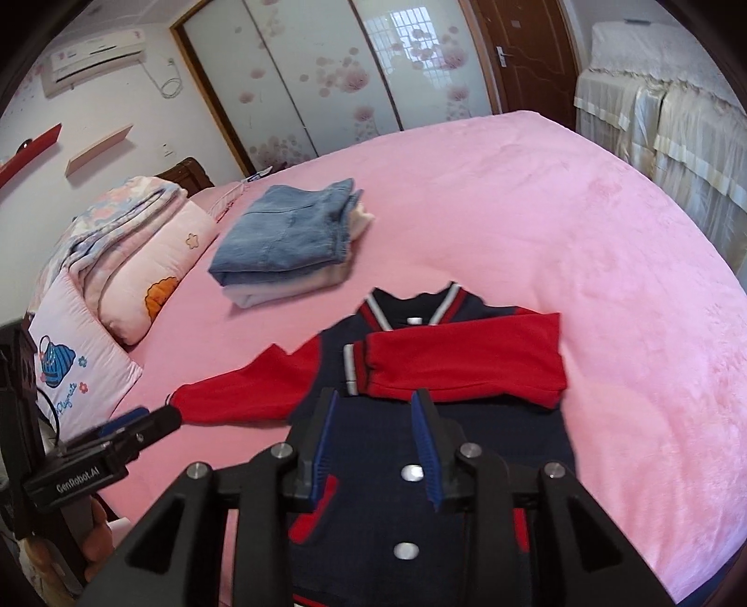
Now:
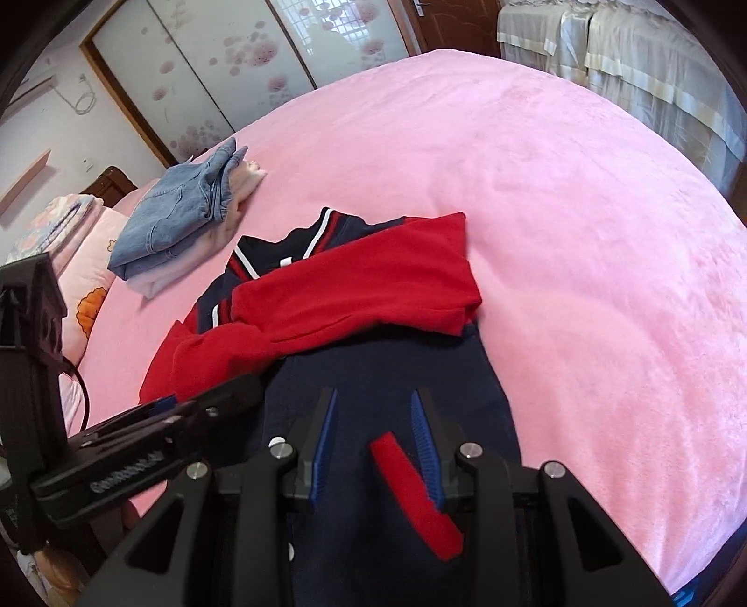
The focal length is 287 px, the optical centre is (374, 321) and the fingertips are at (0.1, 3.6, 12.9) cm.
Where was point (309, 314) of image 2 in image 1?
[437, 373]
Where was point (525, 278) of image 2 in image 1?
[593, 371]
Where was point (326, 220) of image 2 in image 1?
[453, 294]
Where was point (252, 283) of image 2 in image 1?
[386, 334]
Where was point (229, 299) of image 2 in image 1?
[364, 344]
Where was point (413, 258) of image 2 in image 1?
[524, 345]
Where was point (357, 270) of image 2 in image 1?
[479, 345]
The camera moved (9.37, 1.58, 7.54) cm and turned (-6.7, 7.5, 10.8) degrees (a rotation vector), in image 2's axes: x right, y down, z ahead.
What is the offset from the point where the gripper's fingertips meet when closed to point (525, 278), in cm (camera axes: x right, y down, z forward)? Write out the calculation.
Match in image 1: (593, 371)
Lens distortion: too large to triangulate
Estimated depth ≈ 19.6 cm
Right of the camera ≈ 11.5 cm
Down from the camera ≈ -3.3 cm
From the fingertips = (right, down, depth) - fingertips = (11.5, -3.3, 19.6) - (0.1, 3.6, 12.9) = (11.4, -6.9, 6.7) cm
Is that point where the fingertips would close? no
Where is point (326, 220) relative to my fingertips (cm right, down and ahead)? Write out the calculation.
Match in image 1: (453, 294)
Lens distortion: small
With the camera's turn undone = (453, 294) rotated by (6.7, -7.5, -10.8) degrees = (406, 250)
Shift in x = 406 - 326 = 80 px
Pixels from centre = 406 - 374 = 32 px
Depth = (focal length * move right - pixels from centre * move ahead) / shift = (287 * 9.37 - 32 * 7.54) / 80 = (2689.19 - 241.28) / 80 = 2447.91 / 80 = 30.6 cm
Right of the camera ≈ -5.4 cm
Down from the camera ≈ -11.4 cm
From the fingertips = (right, down, depth) - fingertips = (-5.4, -11.4, 30.6) - (0.1, 3.6, 12.9) = (-5.5, -15.0, 17.7) cm
Is that point where the fingertips would close? no
